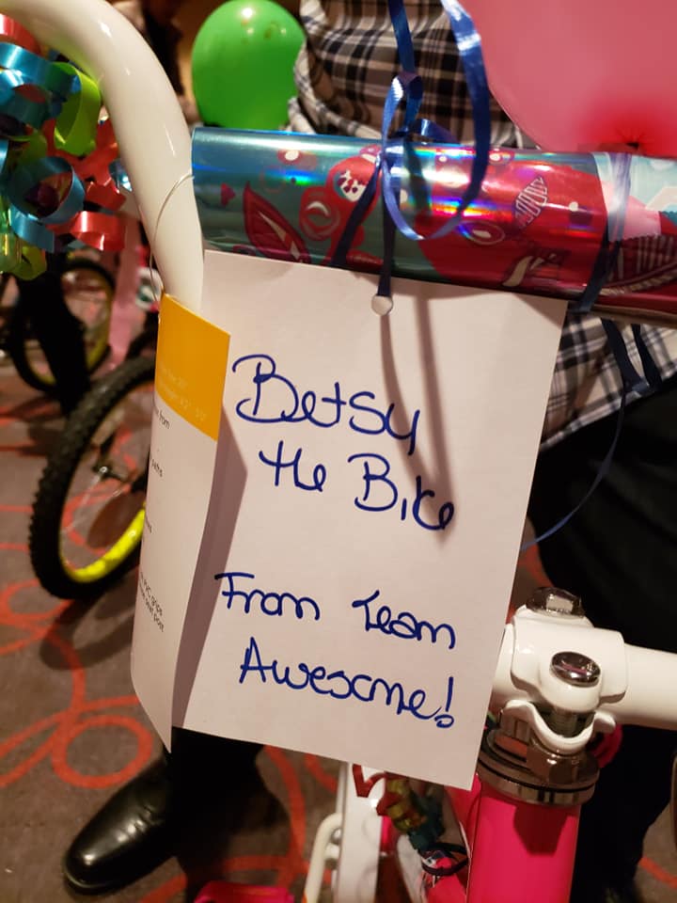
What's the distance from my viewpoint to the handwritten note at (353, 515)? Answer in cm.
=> 35.8 centimeters
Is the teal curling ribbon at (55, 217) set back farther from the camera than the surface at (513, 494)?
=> yes
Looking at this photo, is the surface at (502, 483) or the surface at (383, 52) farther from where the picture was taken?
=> the surface at (383, 52)
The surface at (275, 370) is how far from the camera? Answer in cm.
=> 34.9 centimeters
